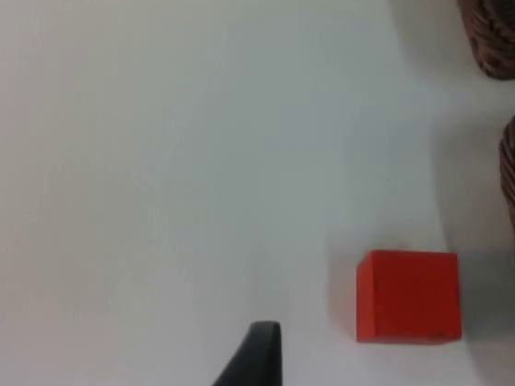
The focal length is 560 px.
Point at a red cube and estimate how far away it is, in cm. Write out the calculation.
Location: (406, 288)
Endpoints: (356, 296), (459, 296)
Apparent span = 459 - 356 = 103 px
Physical span ≈ 6.2 cm
Distance from the camera = focal length · physical span / apparent span = 560 · 6.2 / 103 = 33.7 cm
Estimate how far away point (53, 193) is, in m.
0.363
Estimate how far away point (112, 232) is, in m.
0.358
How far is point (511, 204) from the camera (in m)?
0.323
